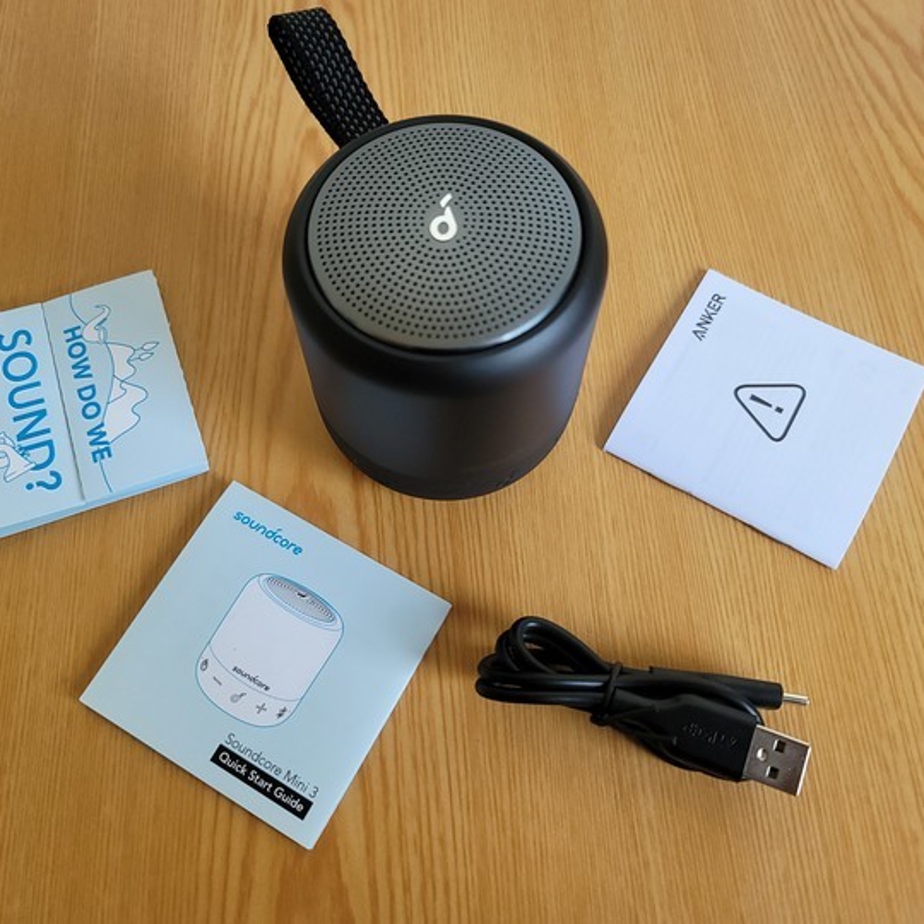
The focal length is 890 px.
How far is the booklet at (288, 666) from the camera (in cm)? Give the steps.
Edge pixels: (332, 535), (190, 775)
Actual size: about 7.6 cm
Size in pixels = sqrt((332 - 190)^2 + (775 - 535)^2) = 279 px
Depth = focal length * actual size / size in pixels = 890 * 7.6 / 279 = 24.2 cm
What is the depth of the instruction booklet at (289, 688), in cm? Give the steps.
Edge pixels: (346, 543), (193, 777)
Actual size: about 7.6 cm
Size in pixels = sqrt((346 - 193)^2 + (777 - 543)^2) = 280 px
Depth = focal length * actual size / size in pixels = 890 * 7.6 / 280 = 24.2 cm
